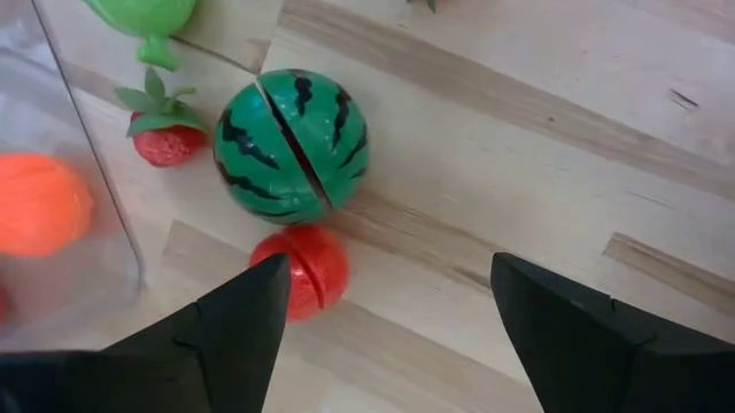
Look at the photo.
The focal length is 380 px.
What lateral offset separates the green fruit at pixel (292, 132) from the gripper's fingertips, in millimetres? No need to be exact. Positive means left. 36
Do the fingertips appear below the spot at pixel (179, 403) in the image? no
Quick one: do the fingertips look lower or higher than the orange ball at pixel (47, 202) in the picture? lower
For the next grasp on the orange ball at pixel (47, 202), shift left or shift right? left
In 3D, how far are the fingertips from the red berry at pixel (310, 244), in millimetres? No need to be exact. 59
